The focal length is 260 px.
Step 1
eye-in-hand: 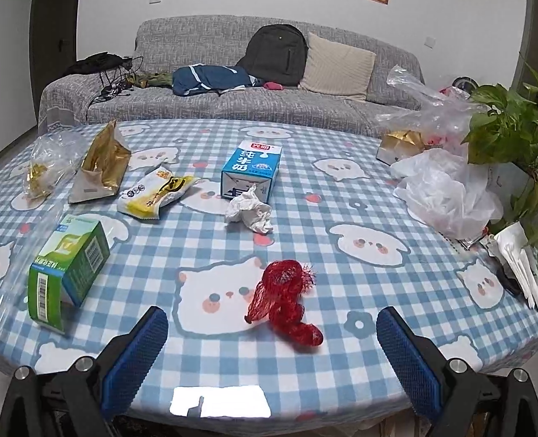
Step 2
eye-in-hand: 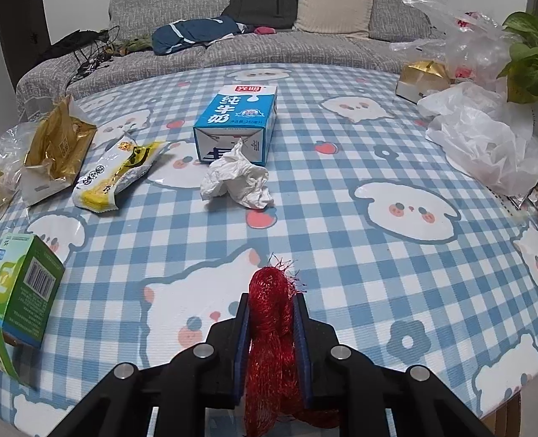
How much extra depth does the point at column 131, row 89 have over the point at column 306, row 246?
24.5 cm.
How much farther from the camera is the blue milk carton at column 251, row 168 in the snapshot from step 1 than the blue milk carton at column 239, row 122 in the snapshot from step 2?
11.2 cm.
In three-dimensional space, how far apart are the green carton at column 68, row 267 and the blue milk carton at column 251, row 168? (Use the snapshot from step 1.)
23.8 cm.
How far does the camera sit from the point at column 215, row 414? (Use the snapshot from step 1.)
14.2 cm.
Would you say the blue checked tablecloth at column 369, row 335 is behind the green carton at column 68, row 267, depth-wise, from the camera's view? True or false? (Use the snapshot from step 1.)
True.
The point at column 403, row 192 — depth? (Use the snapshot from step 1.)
40.1 cm.
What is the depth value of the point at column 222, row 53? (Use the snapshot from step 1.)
131.5 cm.
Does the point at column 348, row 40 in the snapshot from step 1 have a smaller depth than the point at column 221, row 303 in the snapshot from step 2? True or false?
False.
